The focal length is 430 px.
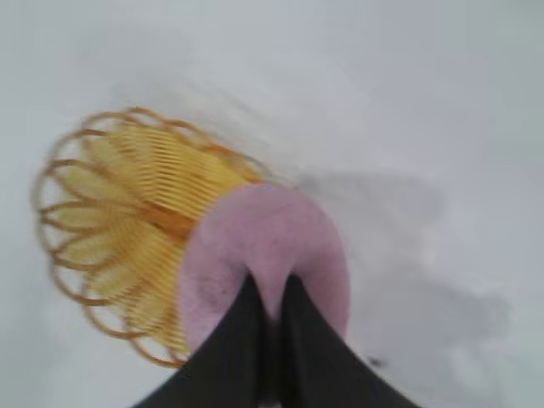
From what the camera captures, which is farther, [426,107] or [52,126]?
[52,126]

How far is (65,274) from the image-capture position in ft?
1.03

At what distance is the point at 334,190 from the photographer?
27.9cm

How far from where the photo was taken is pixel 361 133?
27.9 centimetres

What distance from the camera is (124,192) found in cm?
30.5

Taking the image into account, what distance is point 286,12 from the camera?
0.979 feet

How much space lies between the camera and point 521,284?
0.827 feet

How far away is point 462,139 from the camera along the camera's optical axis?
266 mm

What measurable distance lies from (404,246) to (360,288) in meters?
0.04

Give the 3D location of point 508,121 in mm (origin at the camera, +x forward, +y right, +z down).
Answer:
(262, 139, -44)

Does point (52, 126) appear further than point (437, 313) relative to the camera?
Yes

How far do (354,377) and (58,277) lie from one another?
29.5 centimetres

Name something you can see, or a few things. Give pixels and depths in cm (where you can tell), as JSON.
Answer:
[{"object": "basket", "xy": [127, 246], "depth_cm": 30.2}, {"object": "peach", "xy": [263, 255]}]

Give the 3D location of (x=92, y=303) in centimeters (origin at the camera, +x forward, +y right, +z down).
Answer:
(30.7, -12.7, 7.6)

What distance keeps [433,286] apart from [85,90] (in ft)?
0.91

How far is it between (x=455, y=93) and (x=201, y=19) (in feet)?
0.59

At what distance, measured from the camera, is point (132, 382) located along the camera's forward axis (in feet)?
0.97
